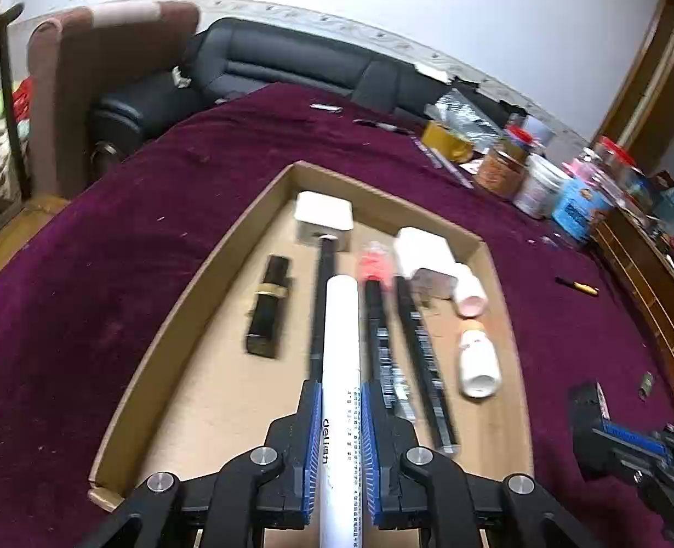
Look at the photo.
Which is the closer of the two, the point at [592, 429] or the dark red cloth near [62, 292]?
The point at [592, 429]
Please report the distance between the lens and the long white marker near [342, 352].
12.9 cm
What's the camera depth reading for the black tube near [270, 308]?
19.4 cm
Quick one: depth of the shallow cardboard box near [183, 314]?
15.7 cm
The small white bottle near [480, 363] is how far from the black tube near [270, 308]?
13.9 cm
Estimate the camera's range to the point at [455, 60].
139.6 cm
